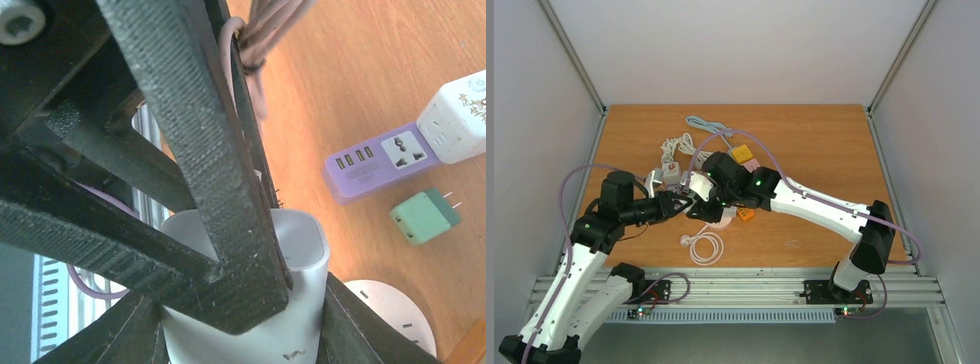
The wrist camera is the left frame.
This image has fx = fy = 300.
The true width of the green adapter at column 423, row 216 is 1.9 inches.
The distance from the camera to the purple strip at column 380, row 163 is 11.7 inches.
